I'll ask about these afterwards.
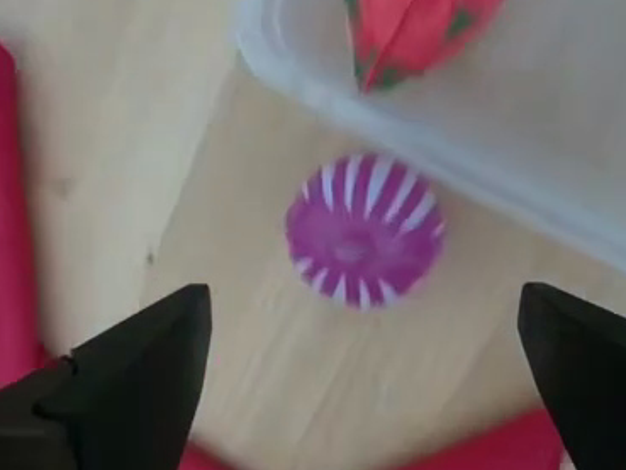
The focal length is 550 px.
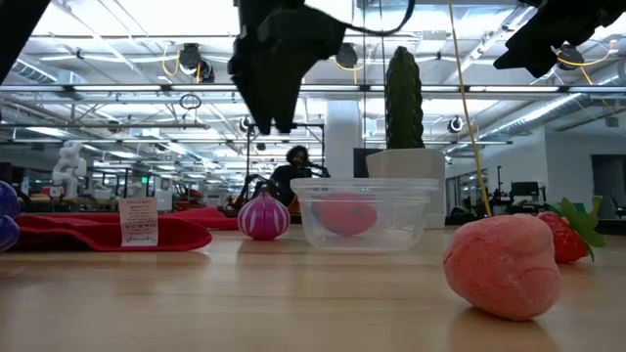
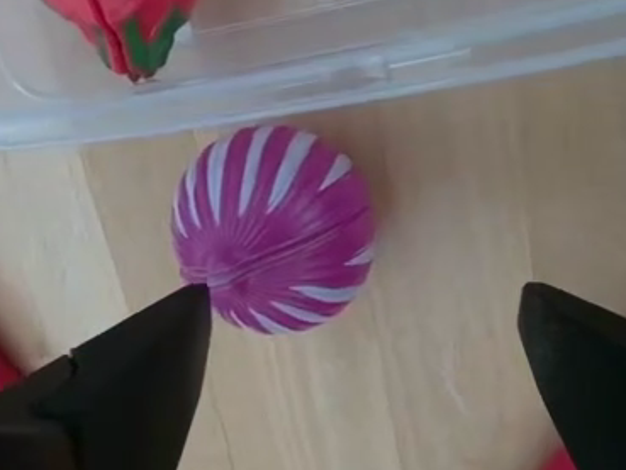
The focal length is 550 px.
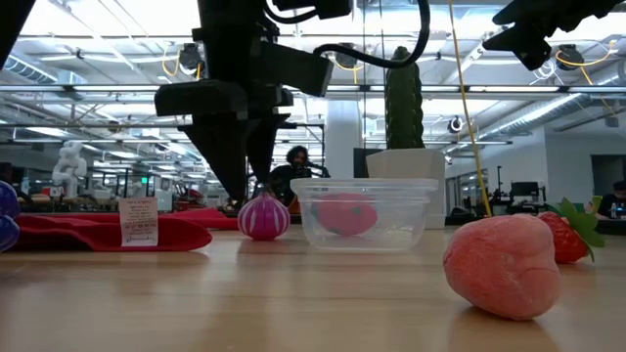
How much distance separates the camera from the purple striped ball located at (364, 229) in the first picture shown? 178 millimetres
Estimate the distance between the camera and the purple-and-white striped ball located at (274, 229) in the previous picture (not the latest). 123 millimetres
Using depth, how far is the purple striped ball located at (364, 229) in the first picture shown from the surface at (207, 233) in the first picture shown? 85 millimetres
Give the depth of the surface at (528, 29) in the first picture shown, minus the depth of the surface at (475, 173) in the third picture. 49 millimetres
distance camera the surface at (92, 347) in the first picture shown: 78 millimetres
